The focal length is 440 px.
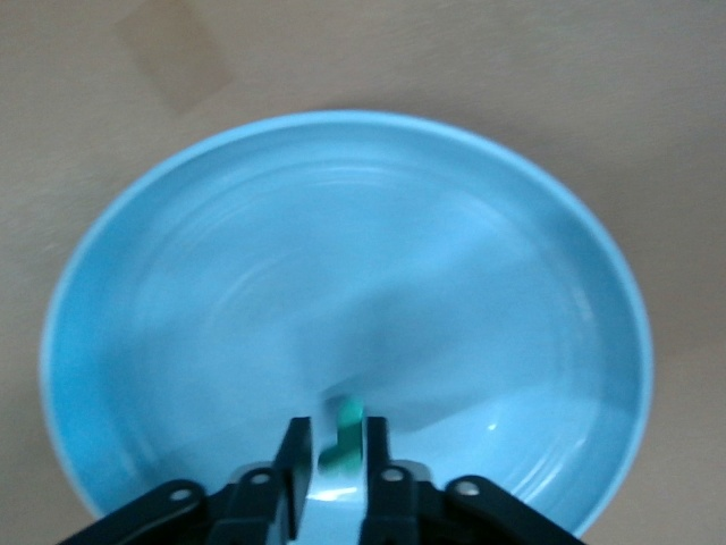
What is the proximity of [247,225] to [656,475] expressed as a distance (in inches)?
7.64

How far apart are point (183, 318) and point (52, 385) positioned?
4.3cm

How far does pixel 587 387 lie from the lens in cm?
15.8

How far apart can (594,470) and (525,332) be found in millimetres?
60

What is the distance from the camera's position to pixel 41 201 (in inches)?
5.65

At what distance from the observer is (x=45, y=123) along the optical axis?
0.136 meters

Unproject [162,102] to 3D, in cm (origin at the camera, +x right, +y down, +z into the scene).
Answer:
(-6.3, -5.4, 13.4)

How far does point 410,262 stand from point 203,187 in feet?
0.225

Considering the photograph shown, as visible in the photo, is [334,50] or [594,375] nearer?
[334,50]

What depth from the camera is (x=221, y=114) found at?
0.445ft

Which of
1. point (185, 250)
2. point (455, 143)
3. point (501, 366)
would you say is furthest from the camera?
point (501, 366)

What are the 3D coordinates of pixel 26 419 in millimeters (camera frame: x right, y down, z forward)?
(-133, 56, 170)

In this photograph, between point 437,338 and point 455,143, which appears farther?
point 437,338

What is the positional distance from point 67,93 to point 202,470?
0.139 metres

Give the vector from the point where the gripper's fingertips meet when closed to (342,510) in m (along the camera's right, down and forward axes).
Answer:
(0.000, 0.034, 0.016)

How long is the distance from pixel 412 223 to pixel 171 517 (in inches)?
4.04

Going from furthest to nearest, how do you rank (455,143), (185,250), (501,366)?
(501,366)
(185,250)
(455,143)

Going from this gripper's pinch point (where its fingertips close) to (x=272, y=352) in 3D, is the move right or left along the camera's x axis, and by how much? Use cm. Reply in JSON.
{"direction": "left", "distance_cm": 2.3}

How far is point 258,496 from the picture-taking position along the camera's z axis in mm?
109

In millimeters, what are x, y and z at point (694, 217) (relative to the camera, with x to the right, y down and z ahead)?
(112, -21, 149)

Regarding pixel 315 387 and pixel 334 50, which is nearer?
pixel 334 50

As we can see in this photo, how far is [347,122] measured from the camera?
0.383ft

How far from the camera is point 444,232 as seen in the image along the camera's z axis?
0.142 metres

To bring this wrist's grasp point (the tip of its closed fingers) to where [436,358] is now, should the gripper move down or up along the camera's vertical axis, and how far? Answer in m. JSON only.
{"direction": "up", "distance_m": 0.033}

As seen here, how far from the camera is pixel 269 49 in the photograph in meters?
0.130

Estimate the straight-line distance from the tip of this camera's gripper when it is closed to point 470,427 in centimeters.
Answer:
5.1

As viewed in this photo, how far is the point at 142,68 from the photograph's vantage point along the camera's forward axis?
0.131 meters
